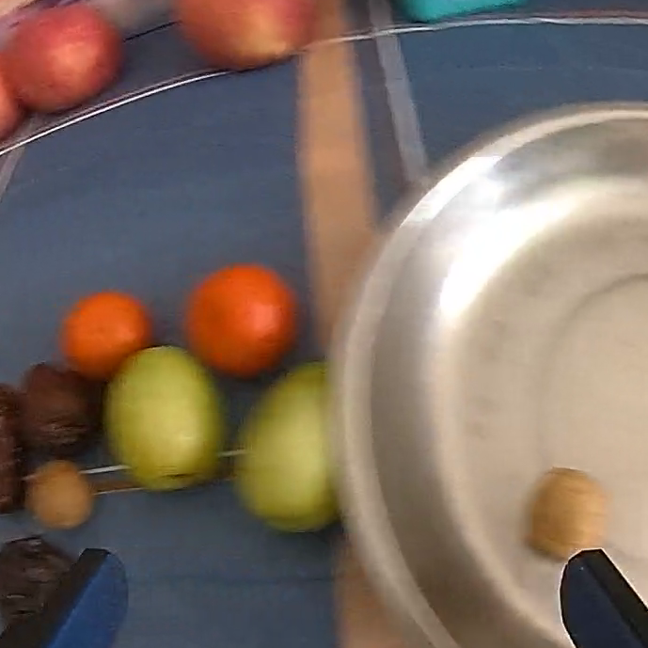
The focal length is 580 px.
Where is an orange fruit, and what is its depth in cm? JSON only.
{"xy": [240, 313], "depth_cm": 18.6}
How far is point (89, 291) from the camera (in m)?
0.241
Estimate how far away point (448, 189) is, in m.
0.185
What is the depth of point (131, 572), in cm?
19.2
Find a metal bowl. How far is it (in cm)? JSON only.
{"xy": [642, 300], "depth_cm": 18.8}
